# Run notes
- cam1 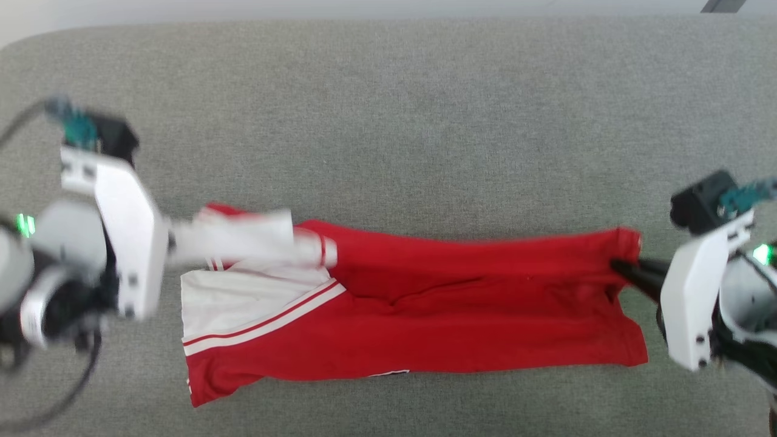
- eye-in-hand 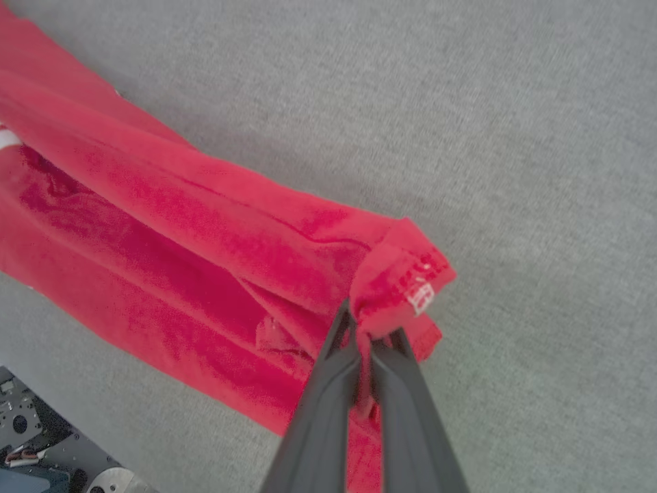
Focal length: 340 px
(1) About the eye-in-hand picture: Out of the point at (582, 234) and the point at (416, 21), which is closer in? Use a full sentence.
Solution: From the camera's viewpoint, the closer of the point at (582, 234) and the point at (416, 21) is the point at (582, 234).
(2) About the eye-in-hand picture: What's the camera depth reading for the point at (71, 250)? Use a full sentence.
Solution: The camera sees the point at (71, 250) at a depth of 21.6 cm.
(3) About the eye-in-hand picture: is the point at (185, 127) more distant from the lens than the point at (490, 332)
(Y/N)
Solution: Y
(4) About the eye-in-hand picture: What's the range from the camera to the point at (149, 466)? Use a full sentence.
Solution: From the lens, the point at (149, 466) is about 21.0 cm away.
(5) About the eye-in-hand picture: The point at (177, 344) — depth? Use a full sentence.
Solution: The point at (177, 344) appears at a camera distance of 19.5 cm.
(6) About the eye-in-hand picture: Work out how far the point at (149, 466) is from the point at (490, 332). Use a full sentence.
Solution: The distance from the point at (149, 466) to the point at (490, 332) is 22.3 cm.
